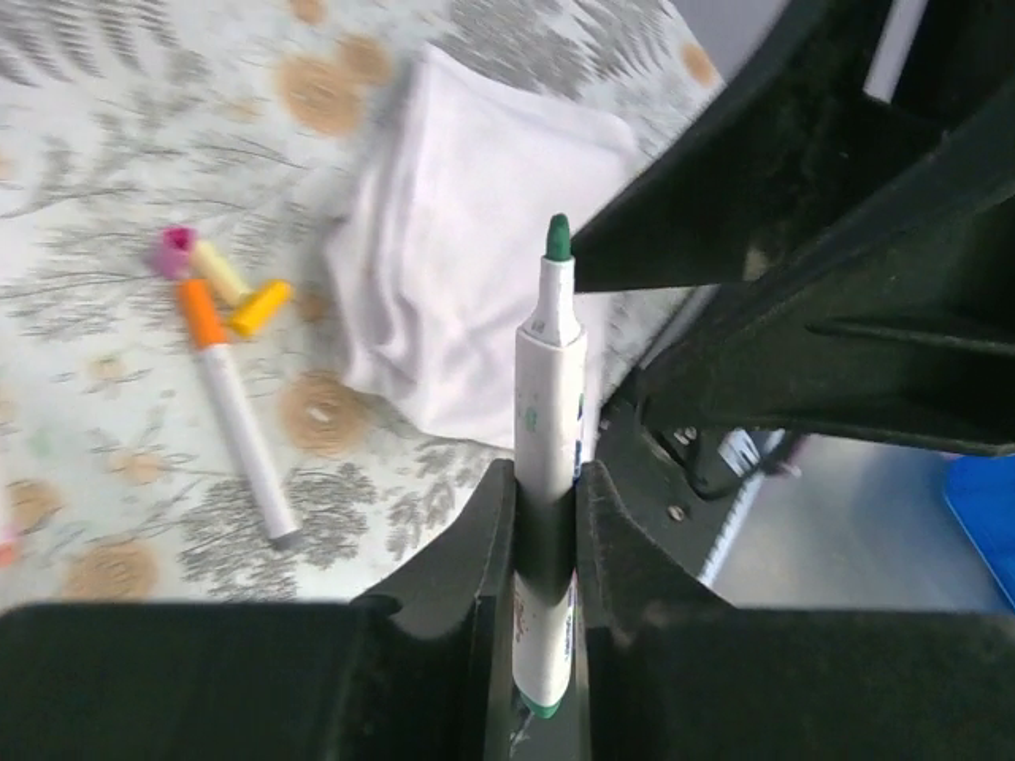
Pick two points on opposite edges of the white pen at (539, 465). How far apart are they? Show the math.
True size ≈ 1.1 cm
Endpoints: (515, 465), (577, 466)
Size in pixels = √((577 - 515)² + (466 - 465)²) = 62 px
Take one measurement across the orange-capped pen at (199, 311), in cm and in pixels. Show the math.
True size ≈ 3.0 cm
Endpoints: (188, 279), (211, 344)
Size in pixels = √((211 - 188)² + (344 - 279)²) = 69 px
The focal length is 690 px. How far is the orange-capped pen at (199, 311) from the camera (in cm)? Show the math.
Distance = focal length · true size / size in pixels = 690 · 3.0 / 69 = 30.0 cm
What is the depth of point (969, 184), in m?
0.11
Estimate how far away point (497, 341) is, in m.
0.36
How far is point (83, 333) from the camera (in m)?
0.27
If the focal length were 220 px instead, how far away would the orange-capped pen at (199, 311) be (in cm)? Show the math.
Distance = focal length · true size / size in pixels = 220 · 3.0 / 69 = 9.6 cm
